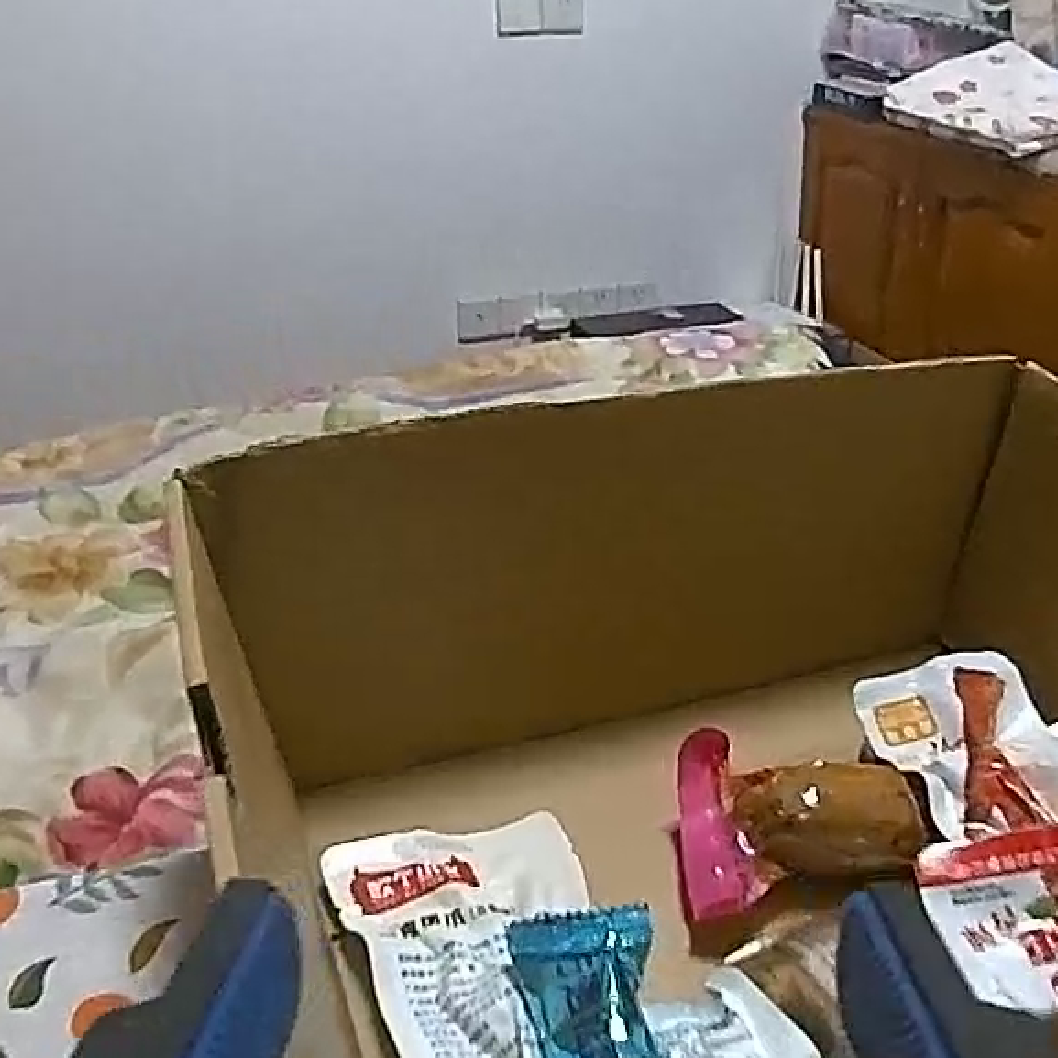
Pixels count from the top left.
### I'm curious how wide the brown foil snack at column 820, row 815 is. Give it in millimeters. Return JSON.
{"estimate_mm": 35}

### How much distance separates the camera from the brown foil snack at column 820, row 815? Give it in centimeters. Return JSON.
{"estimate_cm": 32.4}

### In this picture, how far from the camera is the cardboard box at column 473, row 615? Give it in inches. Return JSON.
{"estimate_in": 14.2}

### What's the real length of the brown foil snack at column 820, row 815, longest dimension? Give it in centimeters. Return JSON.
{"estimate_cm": 5.6}

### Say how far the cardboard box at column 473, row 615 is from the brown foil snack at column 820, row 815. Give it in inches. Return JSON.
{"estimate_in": 5.0}

